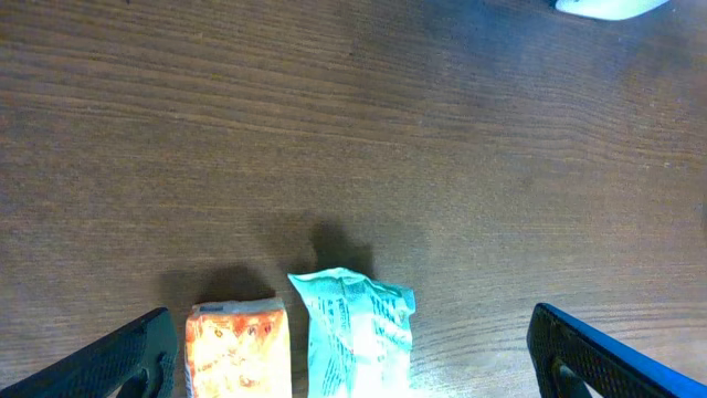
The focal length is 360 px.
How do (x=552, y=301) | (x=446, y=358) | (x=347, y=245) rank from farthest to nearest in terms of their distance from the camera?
(x=552, y=301) → (x=446, y=358) → (x=347, y=245)

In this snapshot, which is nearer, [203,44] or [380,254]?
[203,44]

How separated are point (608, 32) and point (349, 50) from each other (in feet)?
0.76

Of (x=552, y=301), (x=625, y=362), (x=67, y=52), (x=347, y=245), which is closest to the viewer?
(x=625, y=362)

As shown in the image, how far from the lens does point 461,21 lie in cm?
24.6

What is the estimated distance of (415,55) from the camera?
237mm

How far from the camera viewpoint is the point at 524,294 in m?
0.29

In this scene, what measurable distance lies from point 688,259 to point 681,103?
15.8cm

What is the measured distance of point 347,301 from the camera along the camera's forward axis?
192 mm

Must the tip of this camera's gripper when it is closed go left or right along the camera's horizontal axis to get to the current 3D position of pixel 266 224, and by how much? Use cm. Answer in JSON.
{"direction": "left", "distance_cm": 5.1}

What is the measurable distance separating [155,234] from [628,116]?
38.0cm

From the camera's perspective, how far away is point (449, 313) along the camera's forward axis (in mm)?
267

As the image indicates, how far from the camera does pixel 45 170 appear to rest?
0.574 ft

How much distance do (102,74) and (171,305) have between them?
0.417ft

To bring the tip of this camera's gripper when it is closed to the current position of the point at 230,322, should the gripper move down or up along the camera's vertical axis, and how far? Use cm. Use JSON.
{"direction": "down", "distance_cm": 3.0}

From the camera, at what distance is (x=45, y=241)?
17.8cm

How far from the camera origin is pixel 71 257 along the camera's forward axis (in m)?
0.18

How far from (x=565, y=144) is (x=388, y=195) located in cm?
16.2

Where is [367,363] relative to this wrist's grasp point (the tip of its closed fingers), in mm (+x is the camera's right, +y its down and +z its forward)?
(8, 55, 100)

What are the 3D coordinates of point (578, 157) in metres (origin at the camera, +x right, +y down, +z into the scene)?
(0.187, -0.035, 0.297)

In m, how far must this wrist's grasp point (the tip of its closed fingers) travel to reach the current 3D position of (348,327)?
0.10

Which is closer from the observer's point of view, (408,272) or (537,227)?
(408,272)

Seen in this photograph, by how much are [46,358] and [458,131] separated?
276 mm

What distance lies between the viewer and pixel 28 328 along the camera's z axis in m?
0.18

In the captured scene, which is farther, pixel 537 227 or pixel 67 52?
pixel 537 227

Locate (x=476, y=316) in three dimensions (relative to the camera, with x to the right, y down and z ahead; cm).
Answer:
(9.4, 9.0, 27.6)

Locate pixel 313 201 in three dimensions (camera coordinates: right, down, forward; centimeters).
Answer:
(-2.6, 0.1, 22.3)
